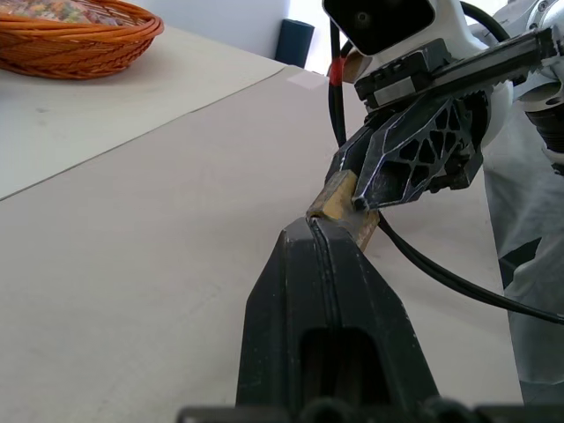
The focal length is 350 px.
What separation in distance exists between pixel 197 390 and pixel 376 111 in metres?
0.162

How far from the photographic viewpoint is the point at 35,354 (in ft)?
0.561

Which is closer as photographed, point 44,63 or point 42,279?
point 42,279

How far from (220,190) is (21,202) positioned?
0.149 meters

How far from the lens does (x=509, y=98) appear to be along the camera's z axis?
6.03 inches

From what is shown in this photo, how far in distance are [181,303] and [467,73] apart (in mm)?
189

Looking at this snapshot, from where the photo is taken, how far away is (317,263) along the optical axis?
2.73 inches

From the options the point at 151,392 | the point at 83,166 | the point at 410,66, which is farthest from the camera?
the point at 83,166

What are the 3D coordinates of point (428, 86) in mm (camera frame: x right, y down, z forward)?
(59, -50, 138)

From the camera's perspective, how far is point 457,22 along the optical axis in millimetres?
146

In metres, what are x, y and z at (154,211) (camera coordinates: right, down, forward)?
(-0.099, 0.000, 0.272)

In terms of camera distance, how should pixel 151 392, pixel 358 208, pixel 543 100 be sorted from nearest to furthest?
pixel 358 208, pixel 151 392, pixel 543 100

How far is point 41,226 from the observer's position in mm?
236

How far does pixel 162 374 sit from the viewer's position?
0.580 feet

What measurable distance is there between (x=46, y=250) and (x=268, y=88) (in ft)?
1.378

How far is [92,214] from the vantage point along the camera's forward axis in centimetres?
25.6

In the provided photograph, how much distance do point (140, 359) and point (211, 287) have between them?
6.1 cm

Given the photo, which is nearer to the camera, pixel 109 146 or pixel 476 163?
pixel 476 163

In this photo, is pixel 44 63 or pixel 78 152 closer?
pixel 78 152

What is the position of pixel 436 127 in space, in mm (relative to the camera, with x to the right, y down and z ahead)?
(59, -32, 130)

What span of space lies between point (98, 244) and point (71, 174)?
0.092 meters

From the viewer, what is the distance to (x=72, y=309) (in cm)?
19.3

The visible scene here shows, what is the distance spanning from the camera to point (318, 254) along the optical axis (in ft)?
0.236
